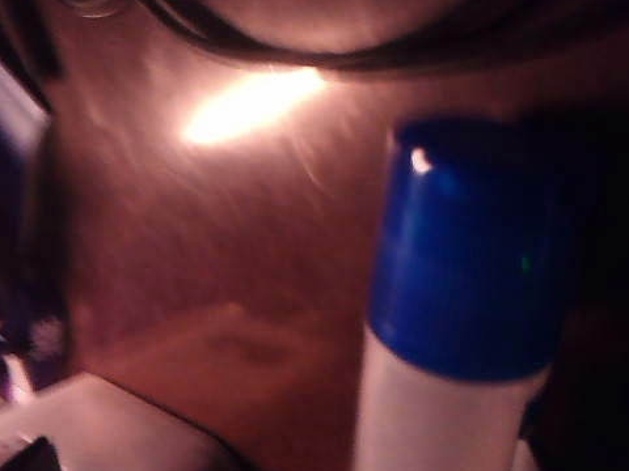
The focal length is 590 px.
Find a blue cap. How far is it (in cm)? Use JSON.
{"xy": [472, 288], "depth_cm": 9.9}
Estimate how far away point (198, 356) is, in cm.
23.8
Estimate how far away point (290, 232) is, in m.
0.181
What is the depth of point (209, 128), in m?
0.197
